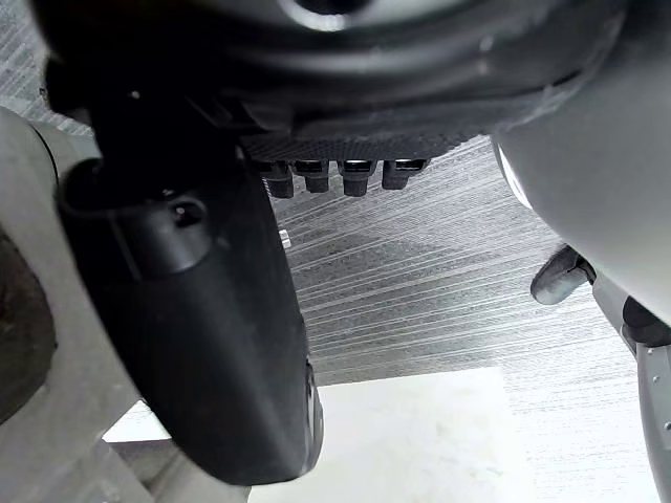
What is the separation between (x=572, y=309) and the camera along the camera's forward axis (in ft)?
2.131

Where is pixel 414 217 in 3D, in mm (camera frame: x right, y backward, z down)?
(155, -665, -83)

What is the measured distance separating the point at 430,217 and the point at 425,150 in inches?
23.97

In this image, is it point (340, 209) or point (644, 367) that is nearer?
point (644, 367)

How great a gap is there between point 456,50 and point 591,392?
0.928 m

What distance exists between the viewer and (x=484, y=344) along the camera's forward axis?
73.3cm

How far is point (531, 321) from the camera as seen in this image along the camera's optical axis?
683 mm

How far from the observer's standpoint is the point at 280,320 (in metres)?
0.068

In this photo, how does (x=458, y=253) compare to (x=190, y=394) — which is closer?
(x=190, y=394)

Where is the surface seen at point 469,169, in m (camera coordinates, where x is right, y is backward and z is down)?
(0.245, -0.602, -0.168)

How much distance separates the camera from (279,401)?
69 millimetres

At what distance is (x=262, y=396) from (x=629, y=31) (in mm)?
100

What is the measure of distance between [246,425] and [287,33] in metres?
0.070

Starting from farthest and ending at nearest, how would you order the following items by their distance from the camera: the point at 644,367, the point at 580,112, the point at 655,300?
the point at 644,367 > the point at 655,300 > the point at 580,112

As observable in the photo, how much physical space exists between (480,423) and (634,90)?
2.235 ft

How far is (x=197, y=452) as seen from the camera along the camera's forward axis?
2.64 inches

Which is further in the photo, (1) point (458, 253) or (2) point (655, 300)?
(1) point (458, 253)

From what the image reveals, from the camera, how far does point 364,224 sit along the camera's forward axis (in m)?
0.702

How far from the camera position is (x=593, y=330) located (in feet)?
2.142

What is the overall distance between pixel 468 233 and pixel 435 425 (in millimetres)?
397

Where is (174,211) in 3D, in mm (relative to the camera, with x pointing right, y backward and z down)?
(-24, -45, -7)

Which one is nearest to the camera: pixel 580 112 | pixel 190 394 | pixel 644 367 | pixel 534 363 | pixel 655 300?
pixel 190 394

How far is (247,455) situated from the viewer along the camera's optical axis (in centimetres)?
7.1
